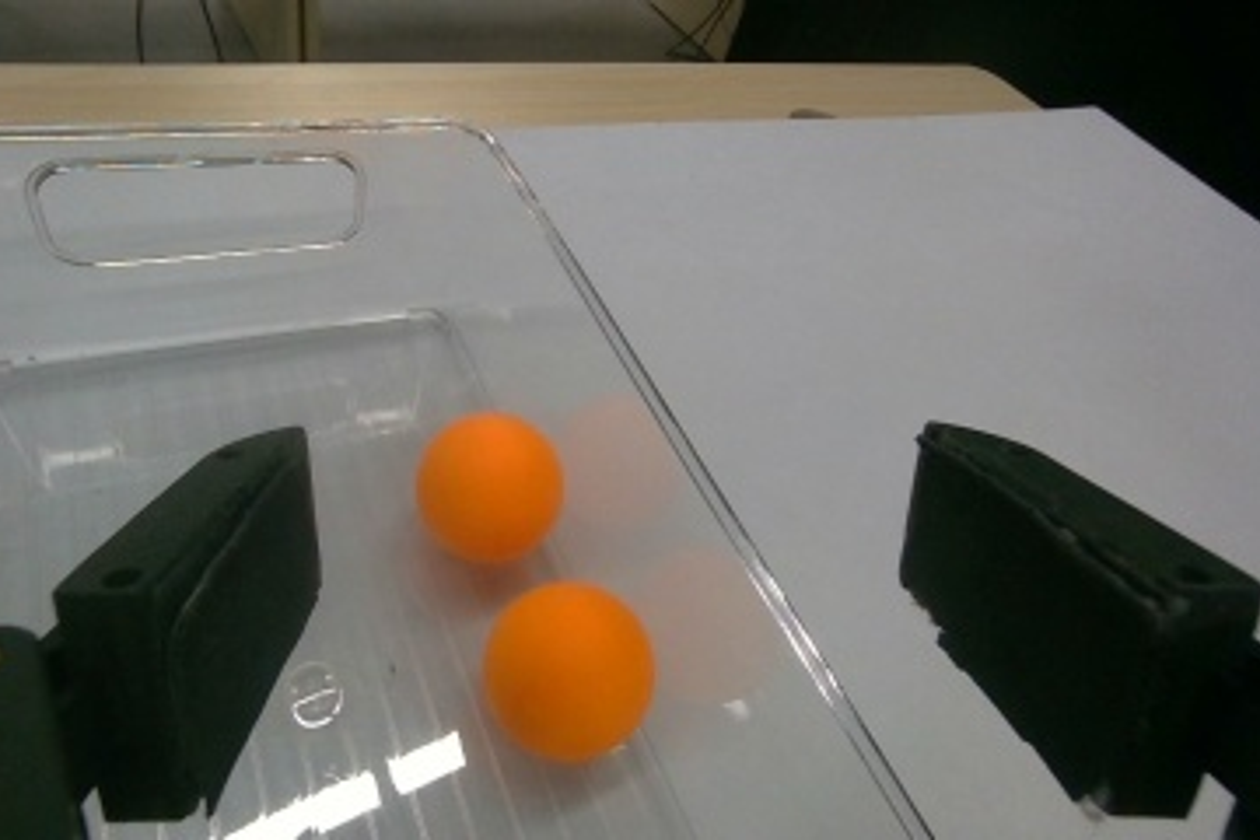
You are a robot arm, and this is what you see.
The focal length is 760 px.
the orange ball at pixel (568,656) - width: 4 centimeters
